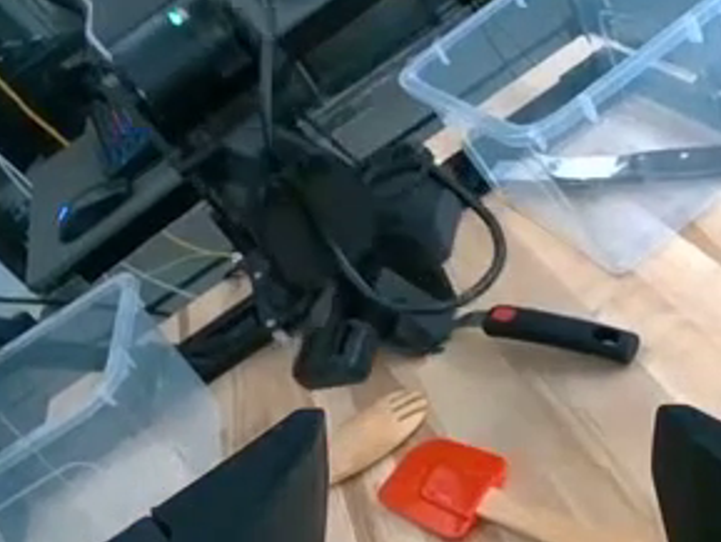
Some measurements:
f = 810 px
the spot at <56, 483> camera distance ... 62 centimeters
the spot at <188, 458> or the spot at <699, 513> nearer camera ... the spot at <699, 513>
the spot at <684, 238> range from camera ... 59 centimeters
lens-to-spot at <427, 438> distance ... 58 centimeters
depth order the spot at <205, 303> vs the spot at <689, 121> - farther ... the spot at <205, 303>
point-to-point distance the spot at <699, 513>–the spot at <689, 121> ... 52 centimeters
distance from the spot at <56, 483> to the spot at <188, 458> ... 10 centimeters
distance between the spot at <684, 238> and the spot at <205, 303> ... 56 centimeters
